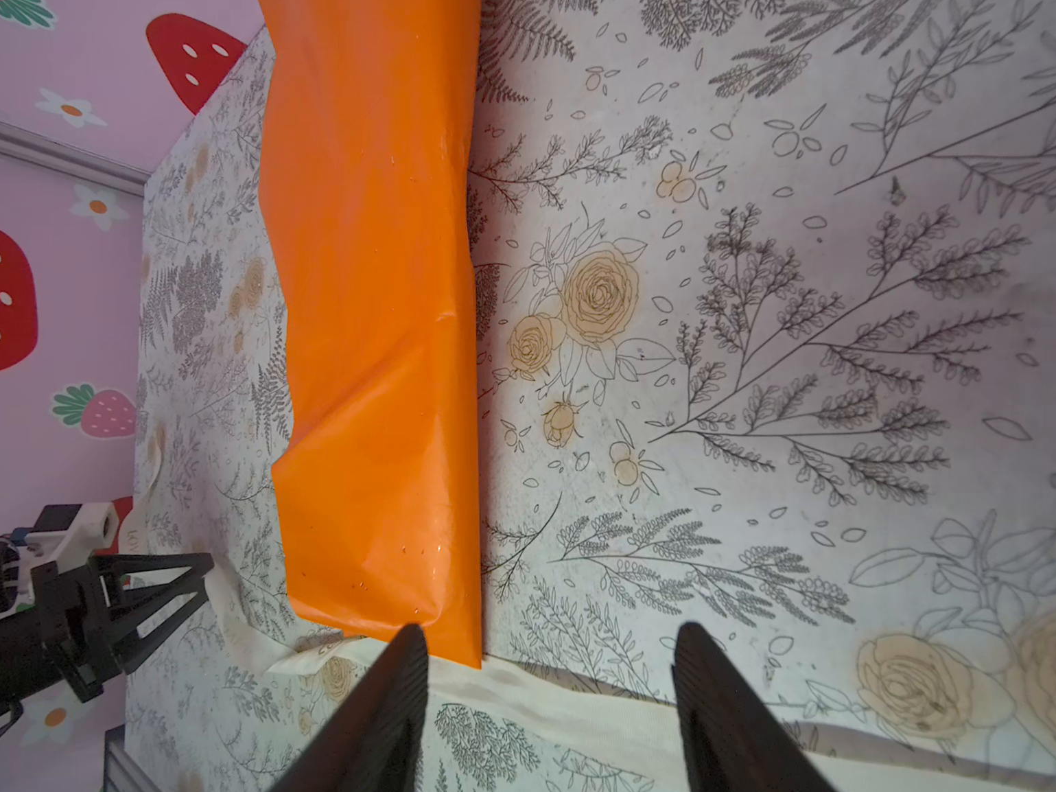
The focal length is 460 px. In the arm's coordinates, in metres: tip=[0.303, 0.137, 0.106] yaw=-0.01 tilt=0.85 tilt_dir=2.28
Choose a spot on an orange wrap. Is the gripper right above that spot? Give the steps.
Orange wrap: pixel (373, 86)
Going straight down, the gripper lands at: (700, 564)
Error right in the image ≈ -0.140 m
Error up in the image ≈ 0.213 m
Image right, in the arm's axes = (cos(yaw), sin(yaw)) = (cos(-0.01), sin(-0.01)) = (1.000, -0.010)
Image up, in the arm's axes = (-sin(yaw), cos(yaw)) = (0.010, 1.000)
Move = error right × image right + error up × image up = -0.140 × (1.000, -0.010) + 0.213 × (0.010, 1.000) = (-0.138, 0.214) m
New position = tip + move = (0.303, 0.137) + (-0.138, 0.214) = (0.165, 0.351) m
Distance to move = √((-0.138)² + 0.214²) = 0.255 m
Lined up (within 0.02 m)? 0.255 ≥ 0.02, so no
